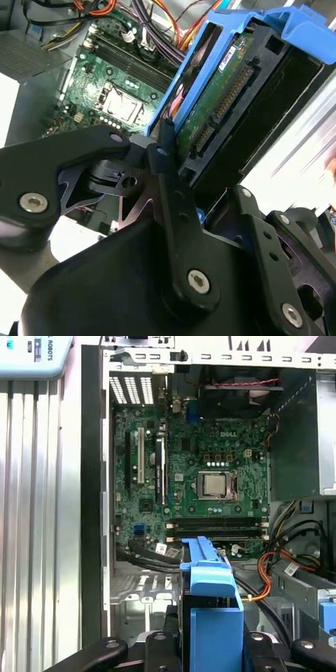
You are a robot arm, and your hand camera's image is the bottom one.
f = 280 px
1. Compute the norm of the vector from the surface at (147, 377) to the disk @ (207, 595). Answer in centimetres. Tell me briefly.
The distance separating the surface at (147, 377) and the disk @ (207, 595) is roughly 31.4 centimetres.
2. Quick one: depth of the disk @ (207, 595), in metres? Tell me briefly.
Looking through the camera, the disk @ (207, 595) is about 0.106 metres away.
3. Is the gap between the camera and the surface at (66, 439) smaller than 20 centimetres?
No
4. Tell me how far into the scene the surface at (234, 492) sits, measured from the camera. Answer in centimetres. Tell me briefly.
From the viewpoint of this photo, the surface at (234, 492) is 43.6 centimetres away.
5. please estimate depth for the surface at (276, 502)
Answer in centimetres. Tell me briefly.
From where the picture was taken, the surface at (276, 502) is about 45.1 centimetres away.
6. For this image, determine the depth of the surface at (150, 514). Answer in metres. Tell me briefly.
The distance from the camera to the surface at (150, 514) is 0.438 metres.
